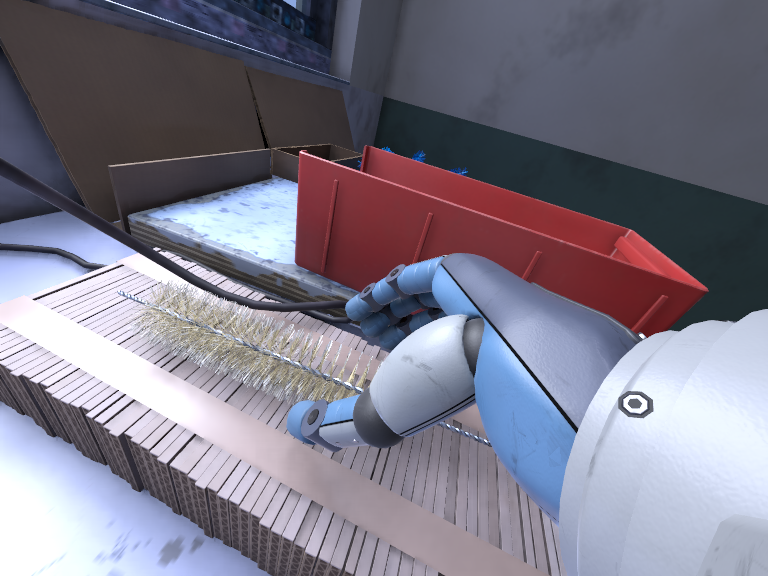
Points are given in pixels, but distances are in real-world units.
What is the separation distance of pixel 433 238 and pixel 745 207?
1608mm

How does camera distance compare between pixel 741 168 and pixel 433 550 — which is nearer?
pixel 433 550

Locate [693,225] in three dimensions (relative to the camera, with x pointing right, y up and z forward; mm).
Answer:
(1231, 249, 1195)

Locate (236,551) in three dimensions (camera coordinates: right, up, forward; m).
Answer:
(-0.070, -0.124, 0.142)

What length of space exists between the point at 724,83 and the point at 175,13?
61.76 inches

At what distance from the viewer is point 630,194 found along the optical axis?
3.953ft

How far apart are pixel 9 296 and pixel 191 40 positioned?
16.32 inches

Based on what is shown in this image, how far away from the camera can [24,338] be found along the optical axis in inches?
5.99

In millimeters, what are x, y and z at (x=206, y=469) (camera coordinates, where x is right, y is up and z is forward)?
(-73, -75, 123)

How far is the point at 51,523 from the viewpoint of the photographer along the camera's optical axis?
5.32 inches

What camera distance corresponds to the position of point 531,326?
0.221 ft

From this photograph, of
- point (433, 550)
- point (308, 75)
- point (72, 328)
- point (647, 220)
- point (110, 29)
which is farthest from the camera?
point (647, 220)

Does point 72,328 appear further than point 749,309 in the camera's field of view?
No

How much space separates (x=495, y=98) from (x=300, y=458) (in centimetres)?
141.5

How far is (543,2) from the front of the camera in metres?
1.026

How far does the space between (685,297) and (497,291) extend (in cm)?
20.0

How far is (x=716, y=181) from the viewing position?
1.117 metres

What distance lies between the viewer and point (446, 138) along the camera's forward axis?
4.237ft

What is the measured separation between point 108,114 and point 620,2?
4.773ft

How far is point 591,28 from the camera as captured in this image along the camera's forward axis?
102.4cm

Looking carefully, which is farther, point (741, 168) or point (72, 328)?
point (741, 168)

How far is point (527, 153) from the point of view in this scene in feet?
4.056

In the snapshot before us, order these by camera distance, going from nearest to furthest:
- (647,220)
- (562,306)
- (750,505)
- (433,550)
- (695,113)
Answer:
(750,505), (562,306), (433,550), (695,113), (647,220)
